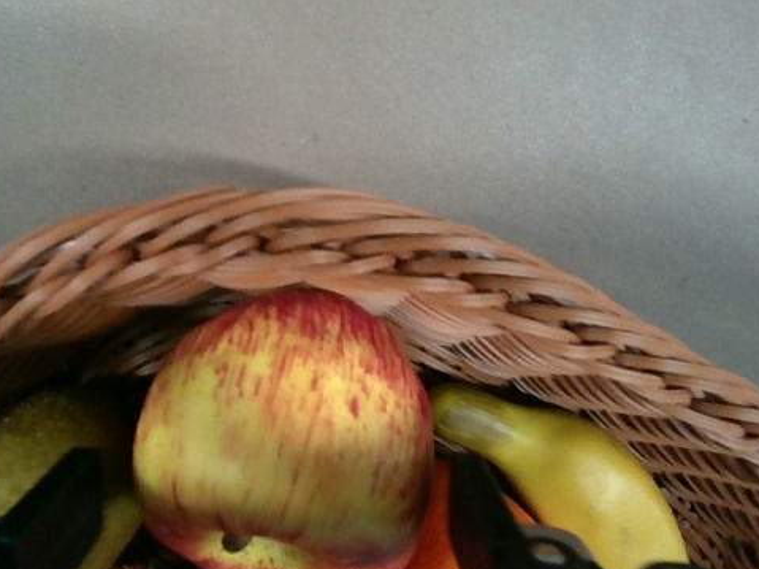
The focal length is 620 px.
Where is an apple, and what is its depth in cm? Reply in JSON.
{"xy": [281, 442], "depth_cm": 11.7}
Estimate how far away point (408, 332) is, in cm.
15.1
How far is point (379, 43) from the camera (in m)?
0.17
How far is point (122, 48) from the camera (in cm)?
17.3
